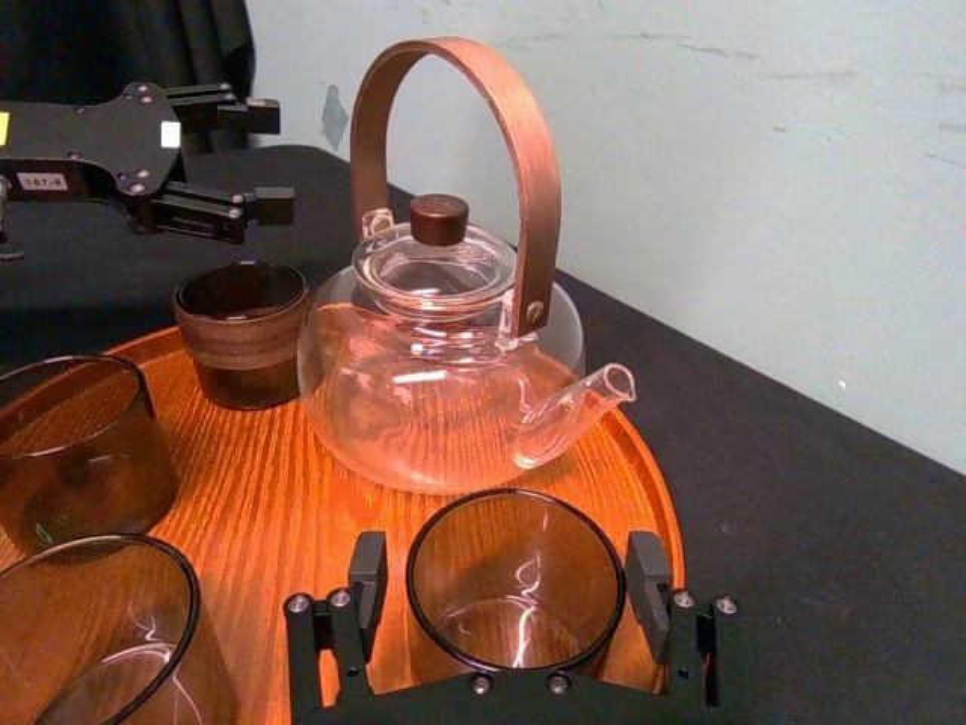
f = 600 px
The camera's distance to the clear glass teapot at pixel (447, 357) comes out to 10 in.
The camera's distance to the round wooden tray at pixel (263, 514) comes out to 11 in.
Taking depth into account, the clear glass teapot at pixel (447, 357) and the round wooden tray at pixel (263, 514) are 4 in apart.
